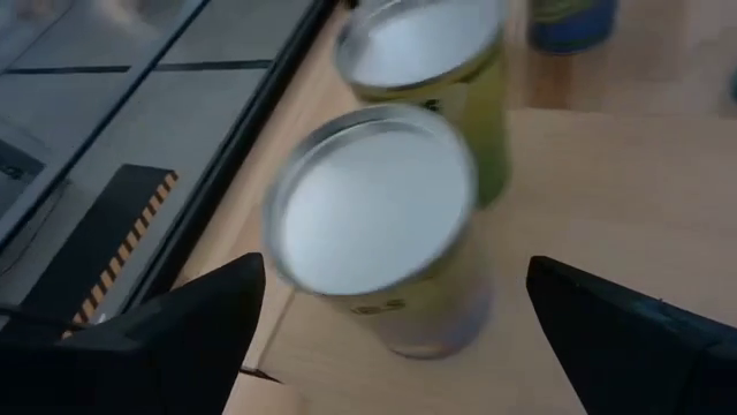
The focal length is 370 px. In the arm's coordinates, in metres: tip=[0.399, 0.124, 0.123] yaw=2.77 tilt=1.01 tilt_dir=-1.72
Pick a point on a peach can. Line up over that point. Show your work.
Peach can: at (374, 219)
Spot straight below the gripper: (406, 276)
Offset right in the image ≈ -0.005 m
Offset up in the image ≈ 0.012 m
Image right, in the arm's axes = (cos(yaw), sin(yaw)) = (cos(2.77), sin(2.77)) = (-0.932, 0.363)
Image up, in the arm's axes = (-sin(yaw), cos(yaw)) = (-0.363, -0.932)
Move = offset right * image right + offset up * image up = -0.005 * (-0.932, 0.363) + 0.012 * (-0.363, -0.932) = (0.000, -0.013) m
Goal = tip + move = (0.399, 0.124) + (0.000, -0.013) = (0.399, 0.111) m
Length of the move = sqrt(0.000^2 + (-0.013)^2) = 0.013 m
Lined up to begin with (within 0.02 m)? 0.013 < 0.02, so yes
